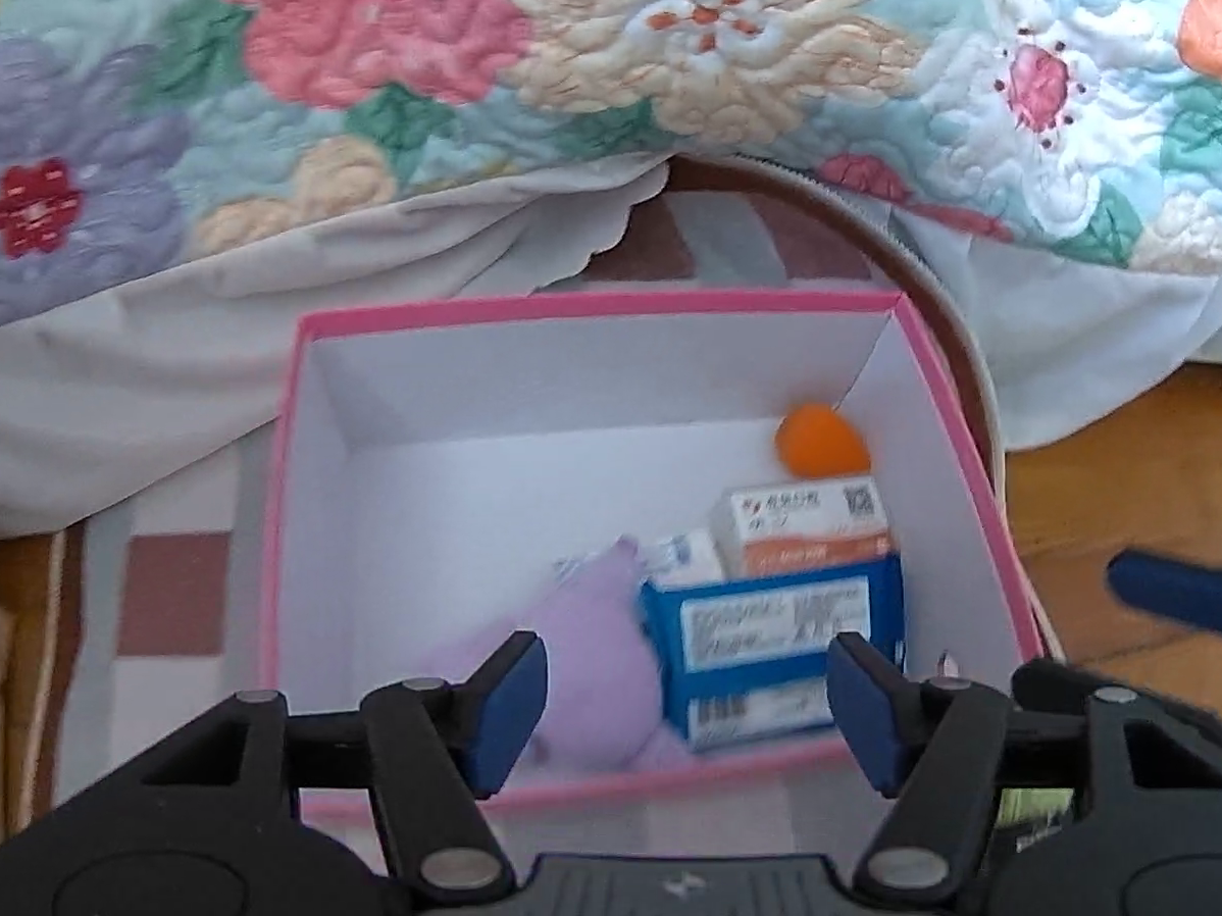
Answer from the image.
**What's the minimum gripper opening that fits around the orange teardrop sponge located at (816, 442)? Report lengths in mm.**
The true width of the orange teardrop sponge located at (816, 442) is 47 mm.

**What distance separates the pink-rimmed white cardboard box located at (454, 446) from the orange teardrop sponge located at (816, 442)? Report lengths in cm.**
The pink-rimmed white cardboard box located at (454, 446) and the orange teardrop sponge located at (816, 442) sit about 19.3 cm from each other.

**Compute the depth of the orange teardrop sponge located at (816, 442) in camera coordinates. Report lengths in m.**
The depth of the orange teardrop sponge located at (816, 442) is 0.398 m.

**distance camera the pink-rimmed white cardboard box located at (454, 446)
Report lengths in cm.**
In this image, the depth of the pink-rimmed white cardboard box located at (454, 446) is roughly 39.7 cm.

